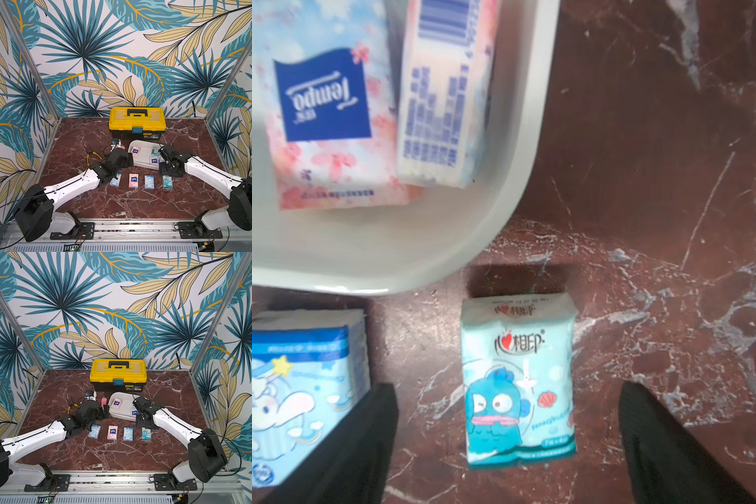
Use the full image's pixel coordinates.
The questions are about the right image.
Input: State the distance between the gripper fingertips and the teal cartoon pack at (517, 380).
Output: Around 4.8 cm
